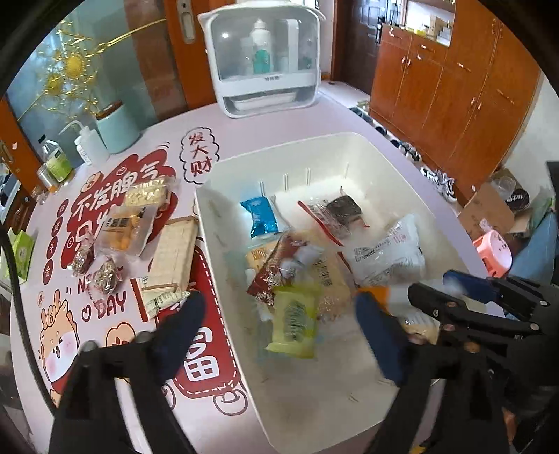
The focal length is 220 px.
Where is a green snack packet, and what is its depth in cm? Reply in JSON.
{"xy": [293, 333], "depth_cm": 18.0}
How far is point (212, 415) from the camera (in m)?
0.173
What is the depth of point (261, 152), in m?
0.257
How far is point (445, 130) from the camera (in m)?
1.090
